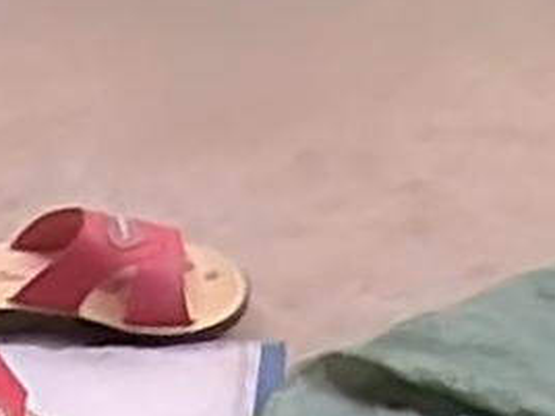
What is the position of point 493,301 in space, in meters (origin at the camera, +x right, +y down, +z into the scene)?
(0.142, 0.062, 1.045)

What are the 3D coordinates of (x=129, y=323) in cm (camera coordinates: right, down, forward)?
(-9.8, 7.7, 101.9)

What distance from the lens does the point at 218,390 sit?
0.982 meters

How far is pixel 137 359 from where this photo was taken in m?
1.004

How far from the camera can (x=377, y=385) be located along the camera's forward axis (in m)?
0.983

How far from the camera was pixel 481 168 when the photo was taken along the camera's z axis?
1135mm

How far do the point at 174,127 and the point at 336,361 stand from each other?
0.912ft

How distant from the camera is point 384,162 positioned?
1.142 metres

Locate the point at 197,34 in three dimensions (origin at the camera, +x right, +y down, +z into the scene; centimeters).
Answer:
(-6.6, -14.3, 128.0)

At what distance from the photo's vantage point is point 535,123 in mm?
1171

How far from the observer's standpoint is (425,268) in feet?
3.527

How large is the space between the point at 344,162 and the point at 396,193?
0.170 feet

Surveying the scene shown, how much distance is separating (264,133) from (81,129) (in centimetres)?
14.1

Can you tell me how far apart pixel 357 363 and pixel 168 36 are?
40.2 cm

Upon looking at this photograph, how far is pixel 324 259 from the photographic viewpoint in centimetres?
109.1

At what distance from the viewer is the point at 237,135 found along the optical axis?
1179 mm
